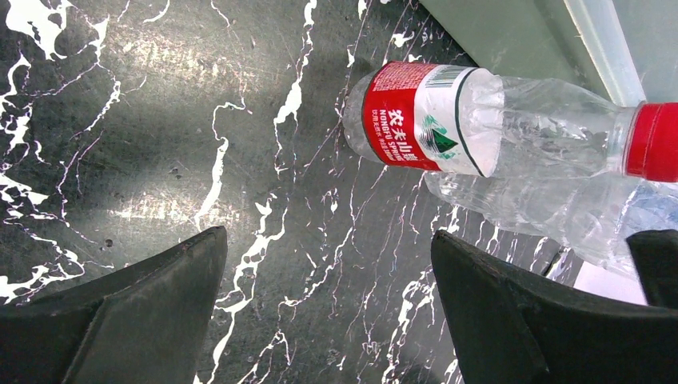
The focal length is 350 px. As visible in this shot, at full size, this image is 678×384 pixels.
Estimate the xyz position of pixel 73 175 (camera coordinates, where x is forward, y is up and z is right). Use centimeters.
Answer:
(16.3, 0.9, -12.3)

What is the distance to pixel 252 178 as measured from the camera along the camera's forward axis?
216 mm

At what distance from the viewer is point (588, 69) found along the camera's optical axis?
0.685ft

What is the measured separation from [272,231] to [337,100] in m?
0.100

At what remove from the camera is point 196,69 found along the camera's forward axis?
179 millimetres

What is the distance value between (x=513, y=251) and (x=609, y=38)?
0.346 meters

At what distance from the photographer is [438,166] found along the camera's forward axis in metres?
0.203

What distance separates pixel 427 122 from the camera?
0.183 metres

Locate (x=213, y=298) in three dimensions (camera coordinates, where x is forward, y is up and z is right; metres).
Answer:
(0.137, -0.041, -0.047)

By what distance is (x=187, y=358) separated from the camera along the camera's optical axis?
0.365 feet

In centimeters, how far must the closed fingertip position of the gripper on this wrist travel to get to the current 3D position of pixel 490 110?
9.8

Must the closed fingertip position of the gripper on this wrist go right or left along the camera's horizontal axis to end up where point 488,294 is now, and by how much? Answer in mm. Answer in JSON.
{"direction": "right", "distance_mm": 46}

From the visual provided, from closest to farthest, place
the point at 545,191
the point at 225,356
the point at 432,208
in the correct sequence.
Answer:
the point at 545,191 < the point at 225,356 < the point at 432,208

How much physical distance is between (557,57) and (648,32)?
4.4cm

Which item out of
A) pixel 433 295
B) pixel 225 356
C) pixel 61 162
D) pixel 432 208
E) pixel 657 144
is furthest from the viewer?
pixel 433 295

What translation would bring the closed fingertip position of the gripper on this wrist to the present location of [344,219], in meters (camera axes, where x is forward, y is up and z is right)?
(0.123, -0.001, 0.012)

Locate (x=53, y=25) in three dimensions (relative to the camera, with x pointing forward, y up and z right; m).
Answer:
(0.143, 0.071, -0.117)

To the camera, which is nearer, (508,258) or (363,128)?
(363,128)

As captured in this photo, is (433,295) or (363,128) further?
(433,295)

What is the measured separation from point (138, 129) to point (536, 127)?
19.0 centimetres

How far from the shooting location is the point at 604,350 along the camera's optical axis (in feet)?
0.182

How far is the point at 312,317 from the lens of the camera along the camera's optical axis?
28.4 centimetres

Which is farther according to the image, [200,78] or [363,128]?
[363,128]

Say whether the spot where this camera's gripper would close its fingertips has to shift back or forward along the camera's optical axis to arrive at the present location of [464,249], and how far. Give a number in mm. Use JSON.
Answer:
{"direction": "back", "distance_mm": 35}

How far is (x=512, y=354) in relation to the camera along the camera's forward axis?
0.271ft

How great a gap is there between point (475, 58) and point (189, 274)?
27.4 centimetres

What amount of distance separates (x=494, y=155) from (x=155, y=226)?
184mm
